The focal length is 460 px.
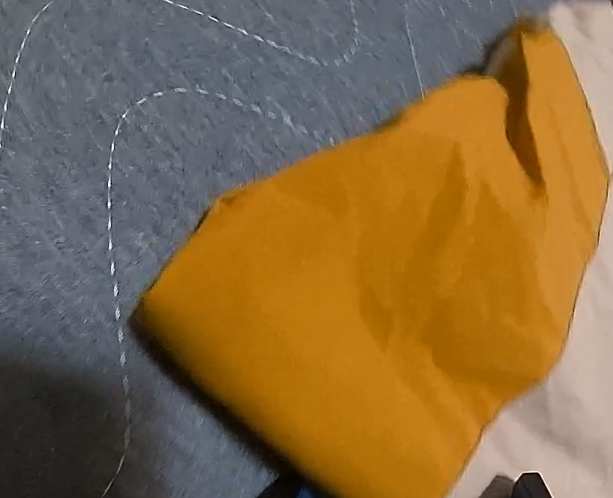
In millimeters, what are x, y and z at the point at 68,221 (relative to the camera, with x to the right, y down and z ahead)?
(-67, -11, 117)

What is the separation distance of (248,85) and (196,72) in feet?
0.065

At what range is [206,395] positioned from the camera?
12.0 cm

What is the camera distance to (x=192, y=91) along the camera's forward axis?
0.482 feet

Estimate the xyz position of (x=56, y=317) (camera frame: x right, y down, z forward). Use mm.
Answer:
(-67, 13, 108)

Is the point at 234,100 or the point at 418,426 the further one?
the point at 234,100

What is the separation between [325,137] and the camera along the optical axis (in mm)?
170

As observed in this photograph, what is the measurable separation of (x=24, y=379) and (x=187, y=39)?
11.9 cm

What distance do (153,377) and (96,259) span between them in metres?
0.036

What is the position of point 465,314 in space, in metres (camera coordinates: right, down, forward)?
(0.046, 0.018, 0.125)

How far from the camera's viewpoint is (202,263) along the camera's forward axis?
10.9 cm

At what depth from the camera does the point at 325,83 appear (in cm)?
17.8

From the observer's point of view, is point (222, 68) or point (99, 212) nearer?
point (99, 212)

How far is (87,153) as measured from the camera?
0.124 meters

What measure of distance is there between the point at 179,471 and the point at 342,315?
2.36 inches

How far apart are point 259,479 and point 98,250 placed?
0.078 m

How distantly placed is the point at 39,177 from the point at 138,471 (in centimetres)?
8.5

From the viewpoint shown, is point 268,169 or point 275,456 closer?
point 275,456

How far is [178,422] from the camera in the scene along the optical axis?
11.4cm

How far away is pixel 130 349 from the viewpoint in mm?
114

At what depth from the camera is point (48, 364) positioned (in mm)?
102
